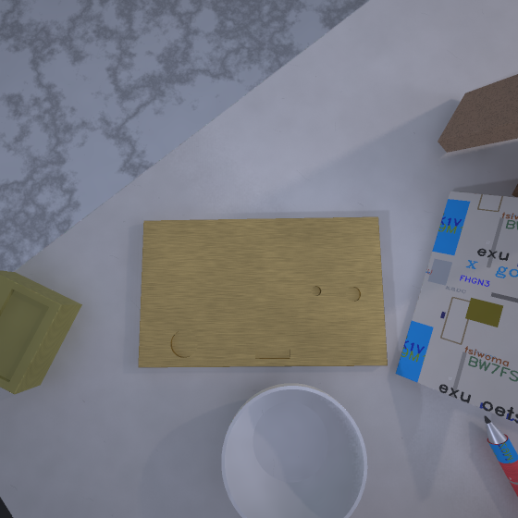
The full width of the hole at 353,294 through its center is 1.2 centimetres.
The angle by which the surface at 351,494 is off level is 82°.
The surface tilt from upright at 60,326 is 0°.
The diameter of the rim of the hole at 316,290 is 0.8 centimetres.
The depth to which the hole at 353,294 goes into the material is 0.4 centimetres.
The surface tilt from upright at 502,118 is 28°.
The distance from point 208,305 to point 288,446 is 12.8 centimetres.
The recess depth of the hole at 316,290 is 0.6 centimetres.
